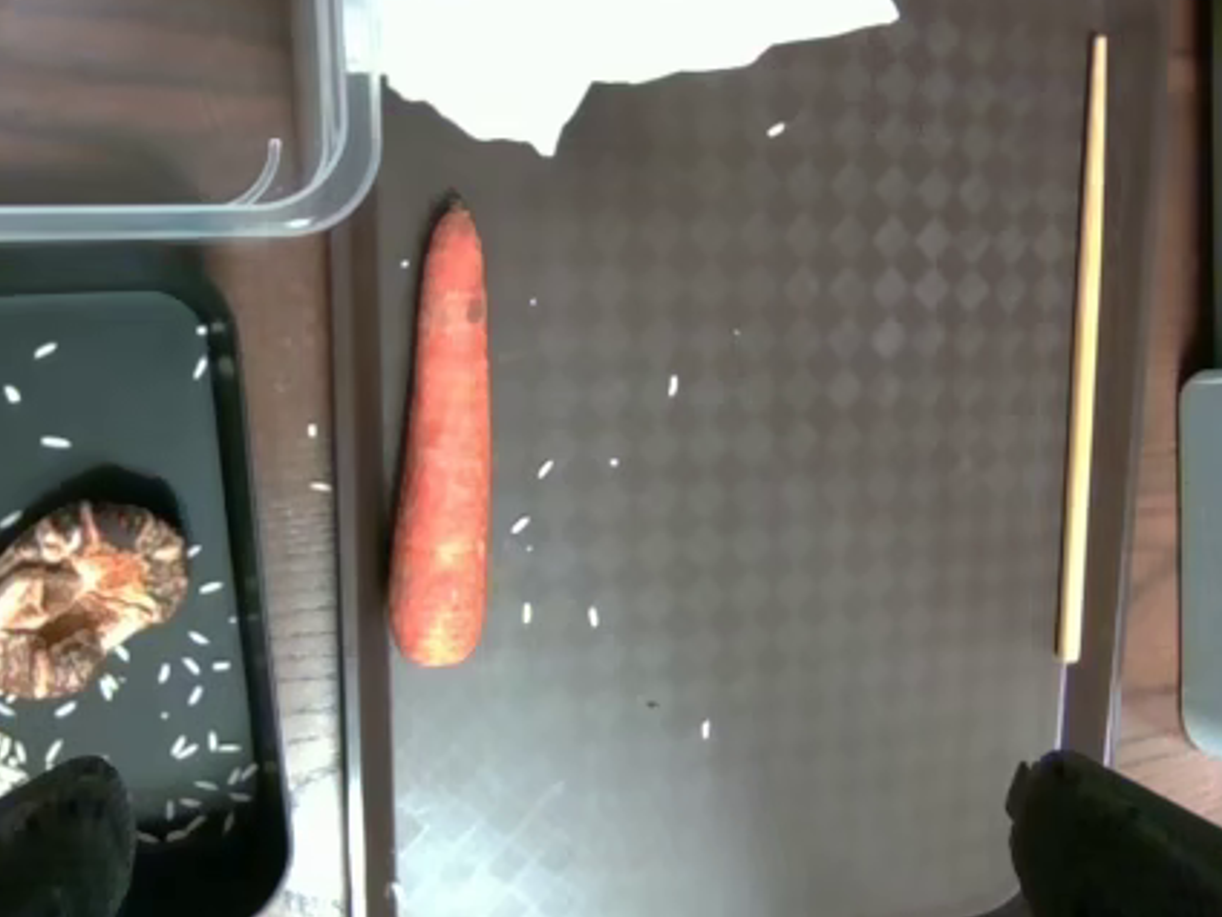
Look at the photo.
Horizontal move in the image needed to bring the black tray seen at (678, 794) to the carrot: left.
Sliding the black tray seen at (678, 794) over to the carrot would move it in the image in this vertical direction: up.
